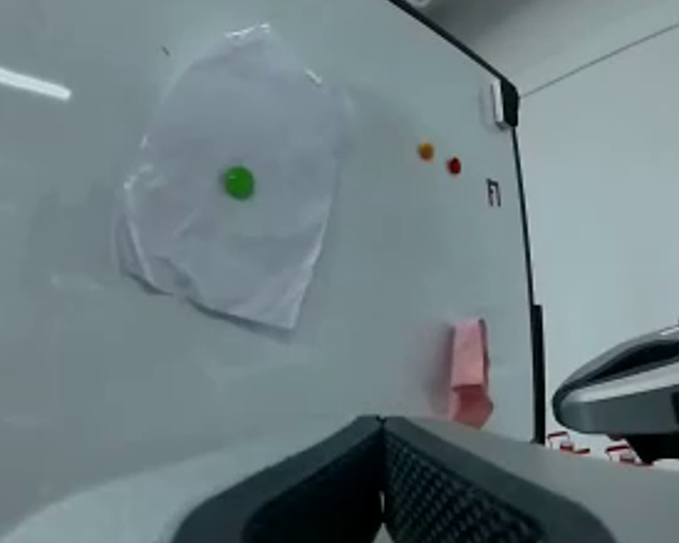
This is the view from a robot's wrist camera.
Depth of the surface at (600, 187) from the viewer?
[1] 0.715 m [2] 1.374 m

2

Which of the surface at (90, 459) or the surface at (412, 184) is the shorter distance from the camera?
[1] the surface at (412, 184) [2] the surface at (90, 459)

2

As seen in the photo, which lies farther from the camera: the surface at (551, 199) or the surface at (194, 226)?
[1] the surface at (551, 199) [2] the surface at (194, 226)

1

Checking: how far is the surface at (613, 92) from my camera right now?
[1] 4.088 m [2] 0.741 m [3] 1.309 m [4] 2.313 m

3

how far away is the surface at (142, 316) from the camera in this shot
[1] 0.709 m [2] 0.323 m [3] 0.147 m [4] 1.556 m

2

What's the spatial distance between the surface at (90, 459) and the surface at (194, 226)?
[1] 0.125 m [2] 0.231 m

2

